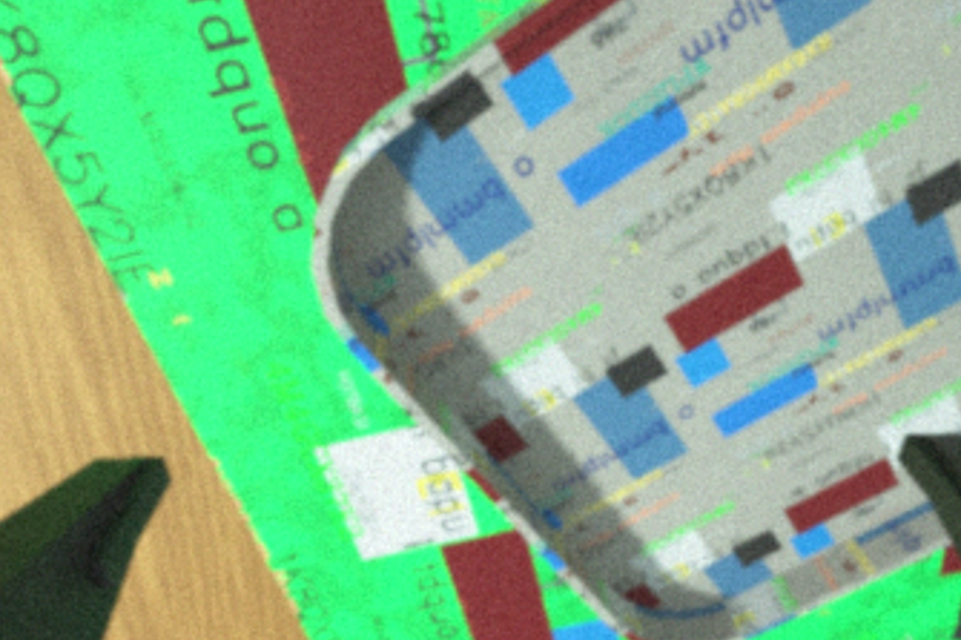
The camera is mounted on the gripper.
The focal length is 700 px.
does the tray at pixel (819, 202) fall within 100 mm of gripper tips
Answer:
no
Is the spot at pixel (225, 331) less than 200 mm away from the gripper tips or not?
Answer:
yes
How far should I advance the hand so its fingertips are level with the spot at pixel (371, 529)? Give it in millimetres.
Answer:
121 mm
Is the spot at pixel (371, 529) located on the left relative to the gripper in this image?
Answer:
yes
